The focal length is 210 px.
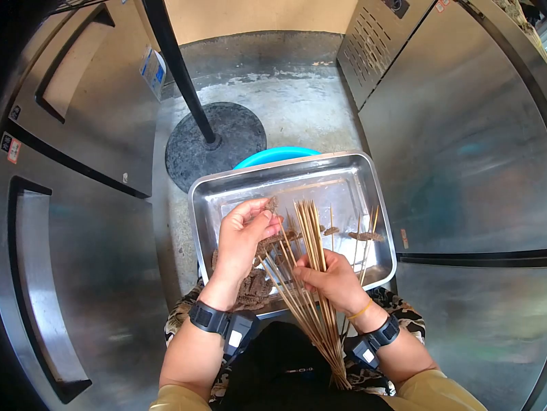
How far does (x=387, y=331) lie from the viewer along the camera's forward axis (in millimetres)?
233

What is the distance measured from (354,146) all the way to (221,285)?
81.0 cm

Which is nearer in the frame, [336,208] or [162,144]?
[336,208]

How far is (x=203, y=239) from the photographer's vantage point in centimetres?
39.2

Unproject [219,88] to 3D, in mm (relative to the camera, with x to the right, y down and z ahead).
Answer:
(-273, -550, 871)

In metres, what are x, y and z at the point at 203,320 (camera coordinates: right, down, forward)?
(-0.096, 0.149, 0.237)

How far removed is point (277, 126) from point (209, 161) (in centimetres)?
32.1

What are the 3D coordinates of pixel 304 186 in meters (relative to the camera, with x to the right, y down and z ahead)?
(0.065, -0.041, 0.450)

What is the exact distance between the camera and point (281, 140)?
83.6cm

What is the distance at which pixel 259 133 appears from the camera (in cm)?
80.0

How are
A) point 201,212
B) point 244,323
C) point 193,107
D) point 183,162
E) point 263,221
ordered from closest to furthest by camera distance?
point 244,323
point 263,221
point 201,212
point 193,107
point 183,162

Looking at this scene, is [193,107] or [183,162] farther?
[183,162]

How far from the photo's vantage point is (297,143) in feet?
2.723

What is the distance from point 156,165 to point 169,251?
14.03 inches

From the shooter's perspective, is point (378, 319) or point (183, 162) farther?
point (183, 162)

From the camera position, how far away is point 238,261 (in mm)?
266

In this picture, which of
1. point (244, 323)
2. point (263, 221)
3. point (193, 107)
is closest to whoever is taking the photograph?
point (244, 323)

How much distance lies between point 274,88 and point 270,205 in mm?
778

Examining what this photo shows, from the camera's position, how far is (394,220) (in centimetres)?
62.2

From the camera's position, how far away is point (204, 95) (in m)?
0.845

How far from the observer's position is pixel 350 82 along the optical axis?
29.73 inches

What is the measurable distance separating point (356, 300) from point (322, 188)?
261 millimetres

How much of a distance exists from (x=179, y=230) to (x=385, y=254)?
71.0cm
